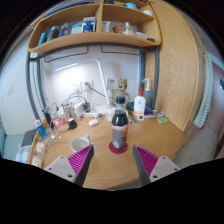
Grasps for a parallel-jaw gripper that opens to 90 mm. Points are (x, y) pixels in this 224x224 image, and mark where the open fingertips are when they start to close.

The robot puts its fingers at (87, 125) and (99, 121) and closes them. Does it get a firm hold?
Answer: Yes

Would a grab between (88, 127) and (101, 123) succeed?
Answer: No

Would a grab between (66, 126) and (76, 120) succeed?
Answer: Yes

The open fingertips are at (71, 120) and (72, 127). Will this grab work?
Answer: No

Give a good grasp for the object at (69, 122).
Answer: [[68, 126], [76, 121]]

